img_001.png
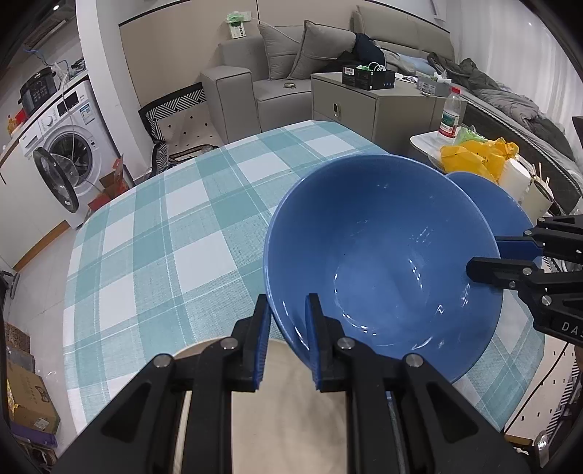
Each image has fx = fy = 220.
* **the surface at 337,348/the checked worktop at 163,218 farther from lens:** The checked worktop at 163,218.
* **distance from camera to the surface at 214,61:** 47.9 inches.
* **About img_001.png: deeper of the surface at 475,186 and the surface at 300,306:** The surface at 475,186.
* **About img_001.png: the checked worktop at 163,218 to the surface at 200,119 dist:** 64.2 inches.
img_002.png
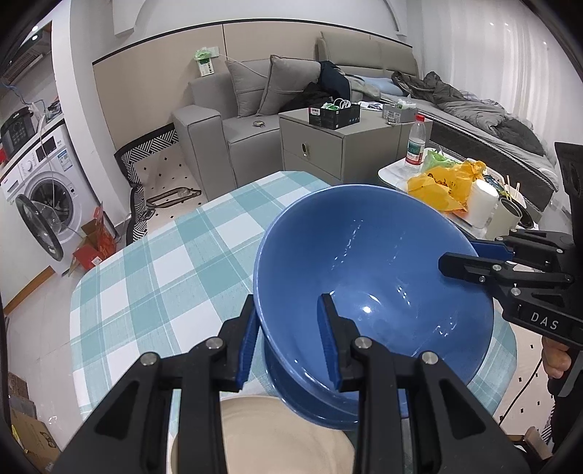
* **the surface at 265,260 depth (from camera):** 5.2 inches.
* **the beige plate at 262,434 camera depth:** 7.2 inches.
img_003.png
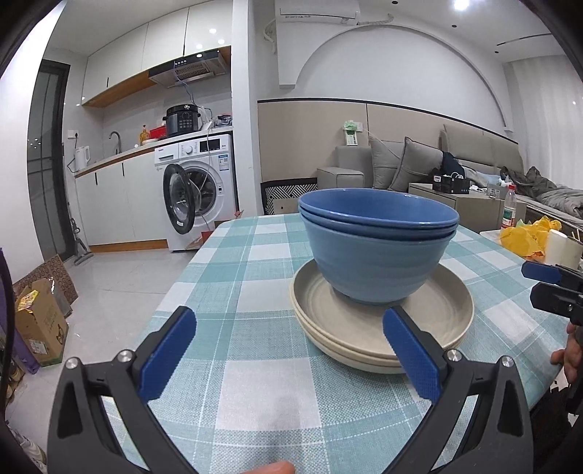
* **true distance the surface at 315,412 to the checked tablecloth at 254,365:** 2.8 inches.
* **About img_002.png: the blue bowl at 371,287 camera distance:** 7.4 inches.
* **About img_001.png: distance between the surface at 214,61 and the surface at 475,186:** 72.3 inches.
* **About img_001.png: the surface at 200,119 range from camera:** 60.2 inches.
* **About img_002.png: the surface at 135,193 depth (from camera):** 55.5 inches.
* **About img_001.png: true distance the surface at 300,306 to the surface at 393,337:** 3.4 inches.
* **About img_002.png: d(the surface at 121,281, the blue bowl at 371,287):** 17.9 inches.
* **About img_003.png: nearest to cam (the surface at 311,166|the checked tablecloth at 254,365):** The checked tablecloth at 254,365.
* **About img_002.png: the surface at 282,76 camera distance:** 44.2 inches.
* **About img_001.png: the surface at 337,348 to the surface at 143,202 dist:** 17.4 inches.
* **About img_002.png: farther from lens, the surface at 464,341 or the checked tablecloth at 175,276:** The checked tablecloth at 175,276.
